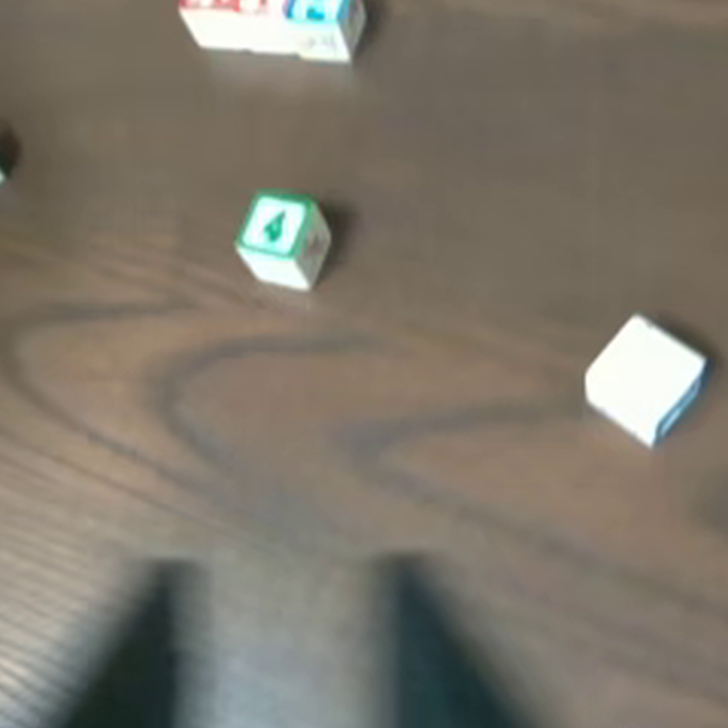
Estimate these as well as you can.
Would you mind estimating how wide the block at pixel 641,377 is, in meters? Just about 0.03 m.
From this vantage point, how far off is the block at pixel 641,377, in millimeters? About 355 mm.
